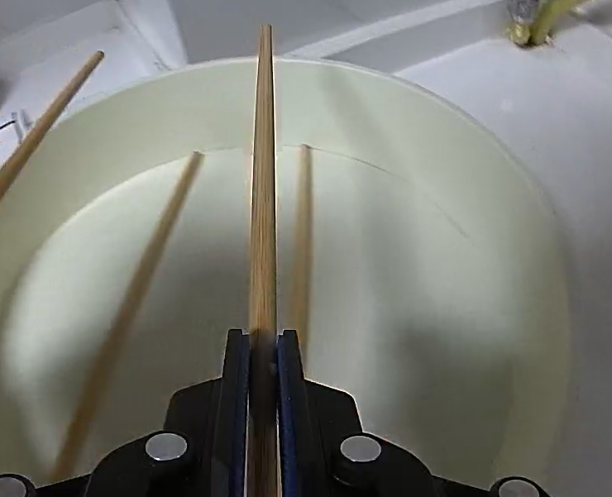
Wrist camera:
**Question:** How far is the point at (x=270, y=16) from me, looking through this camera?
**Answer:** 31.1 centimetres

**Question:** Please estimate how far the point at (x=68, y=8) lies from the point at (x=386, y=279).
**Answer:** 45.8 centimetres

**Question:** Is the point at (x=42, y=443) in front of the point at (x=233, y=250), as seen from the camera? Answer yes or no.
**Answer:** yes

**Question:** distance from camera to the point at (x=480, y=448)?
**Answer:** 18.4 centimetres

